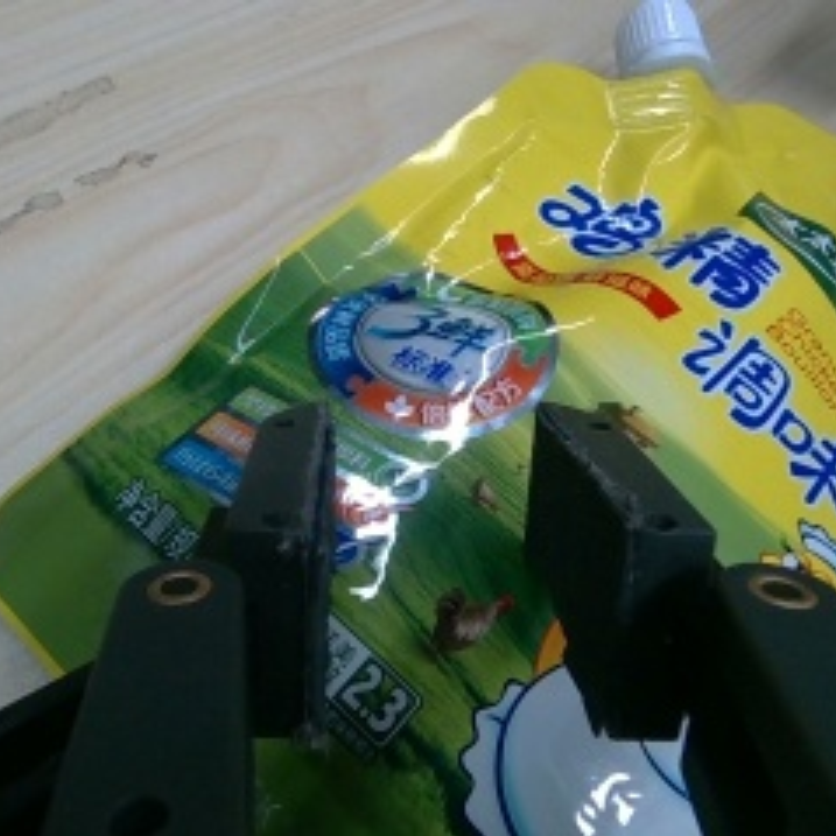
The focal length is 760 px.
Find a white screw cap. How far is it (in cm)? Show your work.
Position in the image: (659, 40)
Endpoints: (617, 40), (701, 40)
Size in the image = 701 - 617 = 84 px
Actual size ≈ 1.9 cm
Depth = focal length * actual size / size in the image = 760 * 1.9 / 84 = 17.2 cm
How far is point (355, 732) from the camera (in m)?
0.10
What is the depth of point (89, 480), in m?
0.13
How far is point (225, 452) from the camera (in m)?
0.11
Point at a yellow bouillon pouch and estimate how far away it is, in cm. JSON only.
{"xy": [638, 253], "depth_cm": 15.0}
